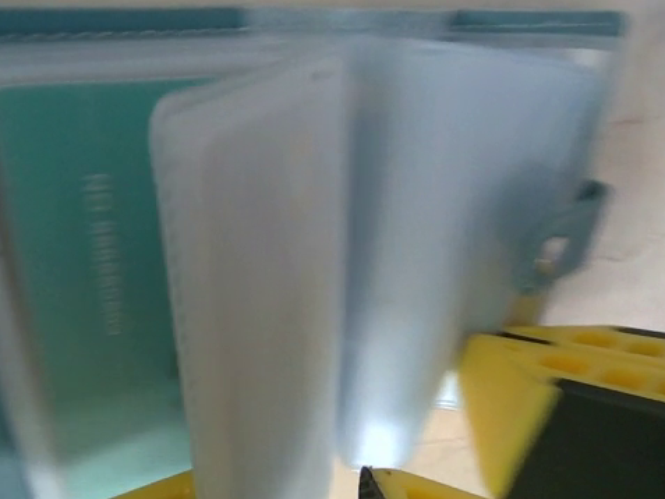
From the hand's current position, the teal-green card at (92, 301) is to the left.
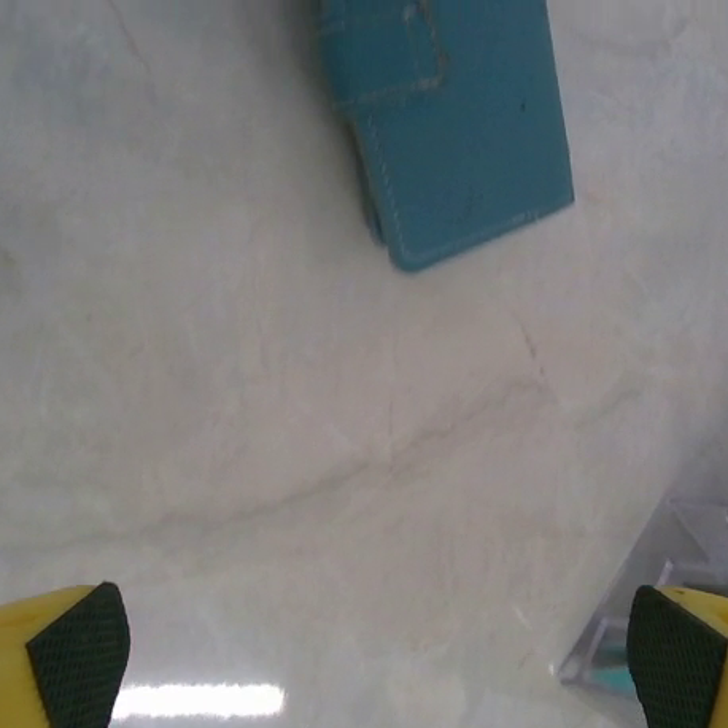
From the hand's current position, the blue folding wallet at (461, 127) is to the right.
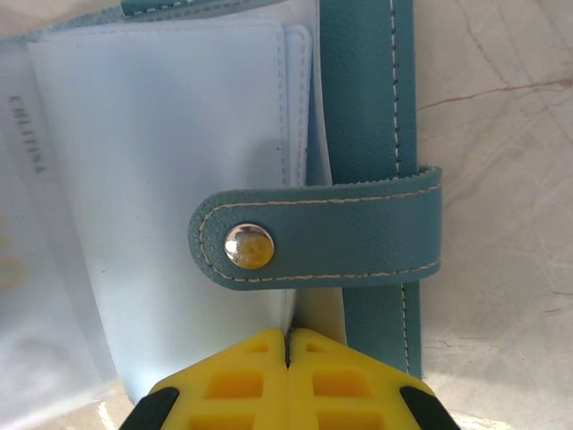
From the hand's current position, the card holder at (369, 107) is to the right.
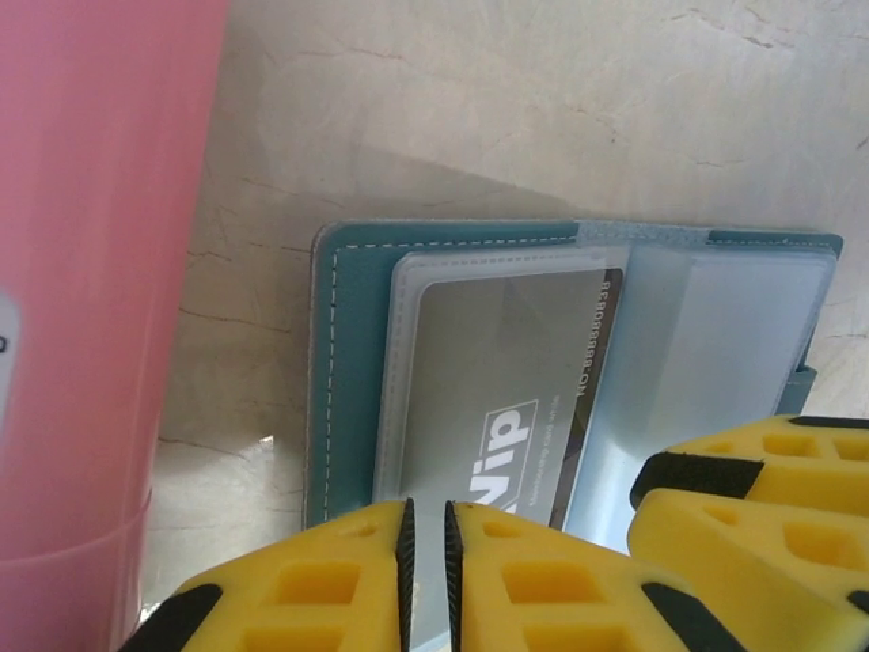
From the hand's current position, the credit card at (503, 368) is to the right.
